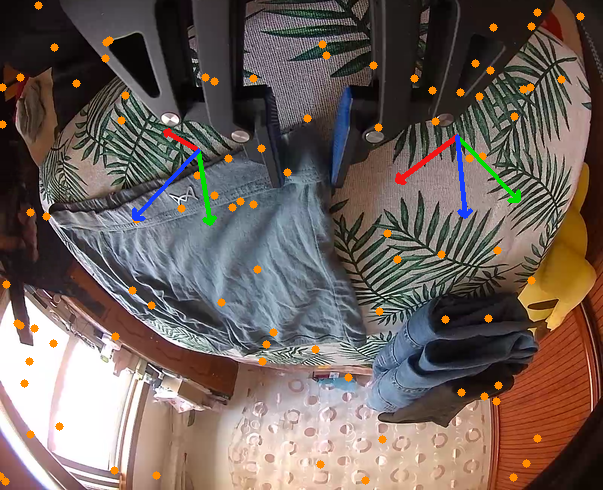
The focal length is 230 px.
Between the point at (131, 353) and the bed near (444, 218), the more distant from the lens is the point at (131, 353).
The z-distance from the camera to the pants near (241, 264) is 7.1 inches.
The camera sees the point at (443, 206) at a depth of 5.1 inches.
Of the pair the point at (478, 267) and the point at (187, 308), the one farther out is the point at (187, 308).
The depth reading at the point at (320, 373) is 61.5 inches.
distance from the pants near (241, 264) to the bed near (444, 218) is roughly 6.1 inches
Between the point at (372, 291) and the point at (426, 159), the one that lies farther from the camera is the point at (372, 291).
